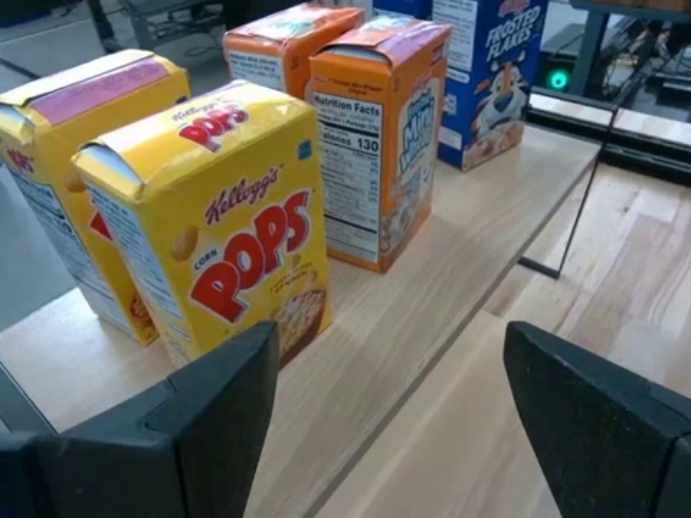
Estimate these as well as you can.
- Please verify whether the lens is less than 4000 millimetres from pixel (638, 29). Write 1 for yes and 0 for no.
- 1
- Report the point-to-point distance between pixel (448, 360) and pixel (547, 255).
- Approximately 180 millimetres.
- Give me the range from the camera to pixel (279, 228).
- Roughly 183 millimetres.
- What's the camera's distance to pixel (123, 28)?
- 3604 millimetres.
- ok so pixel (547, 255) and pixel (448, 360), which one is further away from the camera in this shot
- Pixel (547, 255) is deeper.
- Need the closer of pixel (510, 412) and pixel (622, 281) to the camera.
- Pixel (510, 412) is closest.
- Measure how far pixel (510, 412) and pixel (279, 228) are from each other.
- 270 millimetres
- Estimate the real-world distance between pixel (638, 29) and pixel (622, 281).
- Approximately 2362 millimetres.
